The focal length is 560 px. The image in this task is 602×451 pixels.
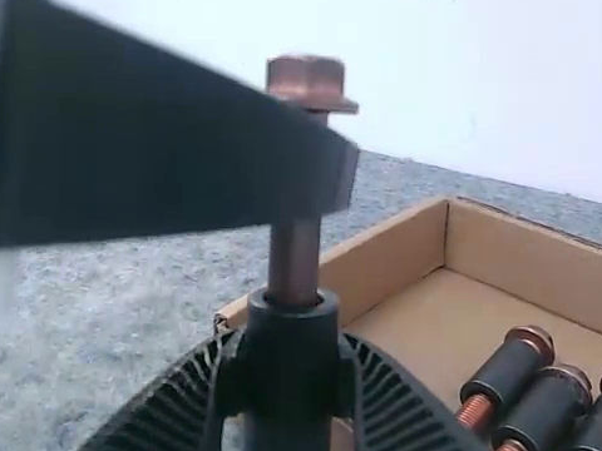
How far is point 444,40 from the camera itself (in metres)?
0.416

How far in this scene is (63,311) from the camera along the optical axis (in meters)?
0.259

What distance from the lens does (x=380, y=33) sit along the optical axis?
0.439 metres

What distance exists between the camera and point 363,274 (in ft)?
0.815

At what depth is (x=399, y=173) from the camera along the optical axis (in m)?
0.437

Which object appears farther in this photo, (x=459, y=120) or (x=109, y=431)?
(x=459, y=120)

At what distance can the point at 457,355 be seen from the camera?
0.784 feet

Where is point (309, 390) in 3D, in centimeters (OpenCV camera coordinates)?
(0.2, 3.3, 11.3)

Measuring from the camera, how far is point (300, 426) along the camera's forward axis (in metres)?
0.114

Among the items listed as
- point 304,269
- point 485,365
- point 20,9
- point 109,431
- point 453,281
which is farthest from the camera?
point 453,281

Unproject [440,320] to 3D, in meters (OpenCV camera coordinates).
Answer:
(0.065, 0.044, 0.260)

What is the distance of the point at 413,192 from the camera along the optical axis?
0.403 meters

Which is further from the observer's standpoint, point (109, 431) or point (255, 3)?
point (255, 3)

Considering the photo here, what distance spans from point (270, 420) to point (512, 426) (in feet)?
0.361

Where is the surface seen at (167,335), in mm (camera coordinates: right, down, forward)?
(-57, 47, 245)

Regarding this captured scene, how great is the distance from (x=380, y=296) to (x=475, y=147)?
0.713 feet

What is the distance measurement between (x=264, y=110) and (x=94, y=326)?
0.199 m

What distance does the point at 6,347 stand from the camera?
23.5cm

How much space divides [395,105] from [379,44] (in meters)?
0.050

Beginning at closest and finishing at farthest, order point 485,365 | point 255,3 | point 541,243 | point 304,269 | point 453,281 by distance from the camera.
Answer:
point 304,269 → point 485,365 → point 541,243 → point 453,281 → point 255,3

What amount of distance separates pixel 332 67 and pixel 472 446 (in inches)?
2.58

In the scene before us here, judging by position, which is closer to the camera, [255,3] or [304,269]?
[304,269]

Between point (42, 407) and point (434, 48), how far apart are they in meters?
0.350
